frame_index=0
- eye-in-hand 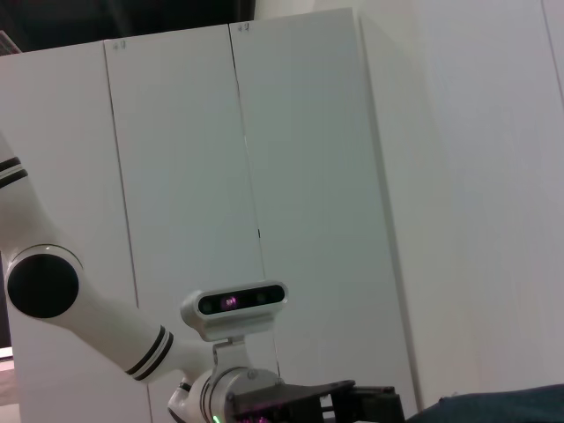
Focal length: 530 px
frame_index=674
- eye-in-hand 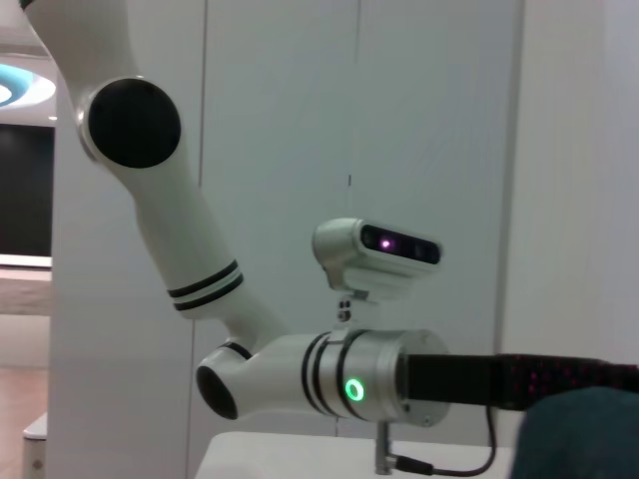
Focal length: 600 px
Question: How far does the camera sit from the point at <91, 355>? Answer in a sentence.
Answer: The point at <91, 355> is at a depth of 1.4 m.

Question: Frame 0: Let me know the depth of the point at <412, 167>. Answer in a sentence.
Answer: The point at <412, 167> has a depth from the camera of 1.2 m.

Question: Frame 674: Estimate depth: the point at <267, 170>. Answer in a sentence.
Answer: The distance from the camera to the point at <267, 170> is 1.4 m.

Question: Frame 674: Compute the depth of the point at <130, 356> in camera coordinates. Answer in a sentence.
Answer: The point at <130, 356> sits 1.4 m from the camera.

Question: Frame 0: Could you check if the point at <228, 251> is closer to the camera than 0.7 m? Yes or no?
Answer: No.

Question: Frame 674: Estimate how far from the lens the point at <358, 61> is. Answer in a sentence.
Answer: From where the picture was taken, the point at <358, 61> is about 1.4 m away.

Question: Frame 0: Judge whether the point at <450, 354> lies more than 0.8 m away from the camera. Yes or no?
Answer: Yes.

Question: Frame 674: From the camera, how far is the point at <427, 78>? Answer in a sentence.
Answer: From where the picture was taken, the point at <427, 78> is about 1.4 m away.

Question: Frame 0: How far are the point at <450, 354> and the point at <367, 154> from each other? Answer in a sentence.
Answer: A string stretched from the point at <450, 354> to the point at <367, 154> would measure 0.6 m.

